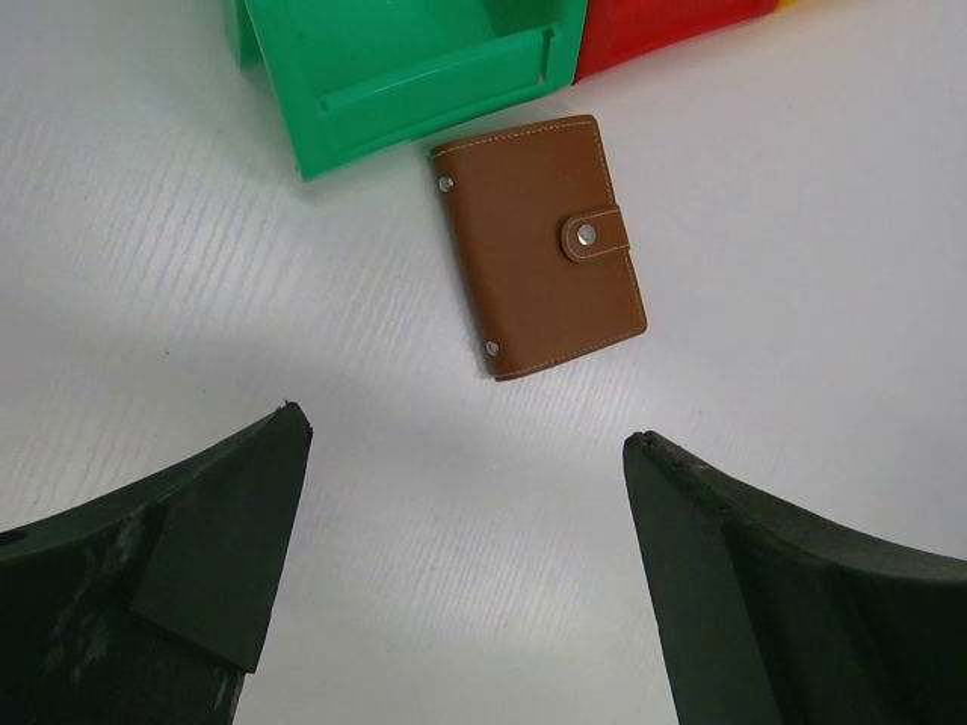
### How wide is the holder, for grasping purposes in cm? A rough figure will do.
8 centimetres.

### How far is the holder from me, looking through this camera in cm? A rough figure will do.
26 centimetres.

